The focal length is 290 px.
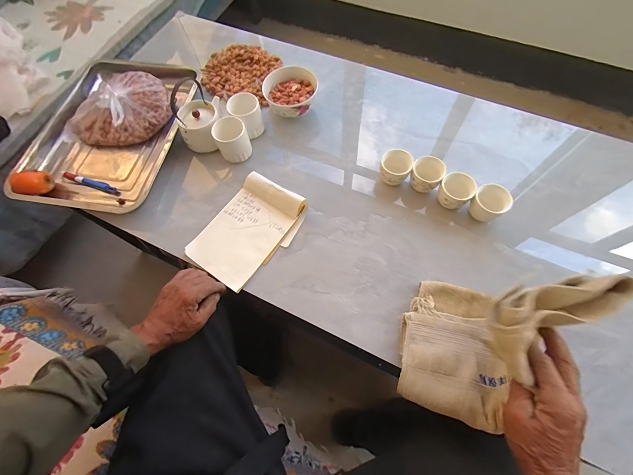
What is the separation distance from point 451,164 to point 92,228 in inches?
49.73

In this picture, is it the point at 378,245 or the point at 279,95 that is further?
the point at 279,95

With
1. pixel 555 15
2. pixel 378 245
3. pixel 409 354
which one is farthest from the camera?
pixel 555 15

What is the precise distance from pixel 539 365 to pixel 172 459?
0.453 m

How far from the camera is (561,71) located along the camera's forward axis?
1.250 metres

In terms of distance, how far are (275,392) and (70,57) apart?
1.118m

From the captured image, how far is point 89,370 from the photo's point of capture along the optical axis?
1.136 feet

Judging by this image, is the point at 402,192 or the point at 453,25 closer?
the point at 402,192

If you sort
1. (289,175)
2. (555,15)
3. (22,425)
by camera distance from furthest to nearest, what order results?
(555,15) > (289,175) > (22,425)

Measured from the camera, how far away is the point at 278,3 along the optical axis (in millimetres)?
1410

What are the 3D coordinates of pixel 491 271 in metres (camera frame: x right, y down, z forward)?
(0.298, 0.058, 0.492)

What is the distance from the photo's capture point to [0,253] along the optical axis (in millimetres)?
769

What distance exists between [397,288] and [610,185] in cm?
47.3

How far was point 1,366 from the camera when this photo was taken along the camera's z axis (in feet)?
1.677

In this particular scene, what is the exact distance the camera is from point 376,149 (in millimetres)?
610

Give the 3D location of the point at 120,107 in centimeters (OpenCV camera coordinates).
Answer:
(-40.0, -26.5, 59.2)

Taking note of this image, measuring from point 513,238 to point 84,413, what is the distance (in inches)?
26.33

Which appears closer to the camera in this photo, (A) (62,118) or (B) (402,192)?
(B) (402,192)

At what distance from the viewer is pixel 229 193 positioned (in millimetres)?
573

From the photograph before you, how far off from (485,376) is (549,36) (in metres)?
1.458

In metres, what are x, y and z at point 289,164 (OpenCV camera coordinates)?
(-0.054, -0.147, 0.587)

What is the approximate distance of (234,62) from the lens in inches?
27.87

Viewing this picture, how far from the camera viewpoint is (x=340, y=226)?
21.18 inches
